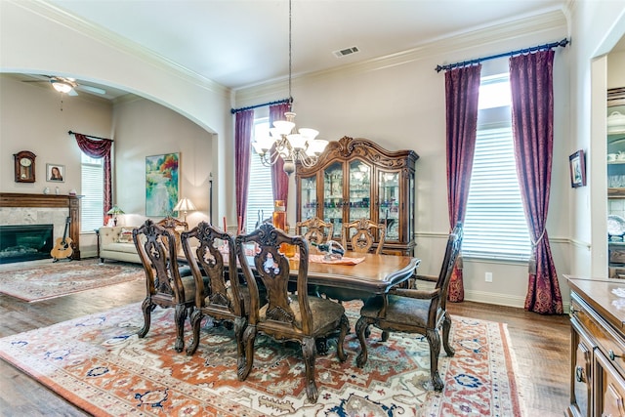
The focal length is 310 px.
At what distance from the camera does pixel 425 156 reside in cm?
430

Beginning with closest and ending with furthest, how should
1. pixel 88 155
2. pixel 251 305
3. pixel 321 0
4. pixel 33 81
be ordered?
pixel 251 305, pixel 321 0, pixel 33 81, pixel 88 155

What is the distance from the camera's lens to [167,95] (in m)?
4.71

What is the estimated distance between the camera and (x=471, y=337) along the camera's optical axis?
2.89 meters

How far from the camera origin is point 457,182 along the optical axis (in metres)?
3.96

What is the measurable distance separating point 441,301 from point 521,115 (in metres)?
2.61

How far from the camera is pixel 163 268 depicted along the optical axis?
2.70 m

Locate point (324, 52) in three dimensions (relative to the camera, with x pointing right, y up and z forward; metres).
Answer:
(0.17, 2.20, 4.42)

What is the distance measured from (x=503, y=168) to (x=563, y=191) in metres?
0.66

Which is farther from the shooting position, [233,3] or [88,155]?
[88,155]

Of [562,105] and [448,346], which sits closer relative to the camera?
[448,346]

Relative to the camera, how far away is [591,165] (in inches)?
110

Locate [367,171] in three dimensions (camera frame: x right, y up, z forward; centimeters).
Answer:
(74, 50, 422)

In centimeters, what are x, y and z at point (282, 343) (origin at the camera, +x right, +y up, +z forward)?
(-26, -118, 276)

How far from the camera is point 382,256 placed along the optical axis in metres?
3.00

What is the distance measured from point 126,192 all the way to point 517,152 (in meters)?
8.32

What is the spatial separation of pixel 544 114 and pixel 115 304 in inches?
221

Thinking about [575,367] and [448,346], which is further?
[448,346]

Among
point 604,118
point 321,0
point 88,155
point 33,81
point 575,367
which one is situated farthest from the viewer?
point 88,155

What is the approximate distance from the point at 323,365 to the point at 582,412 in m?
1.51

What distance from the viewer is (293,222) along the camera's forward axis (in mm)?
5262

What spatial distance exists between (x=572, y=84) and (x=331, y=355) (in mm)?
3749

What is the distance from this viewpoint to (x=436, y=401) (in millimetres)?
1942
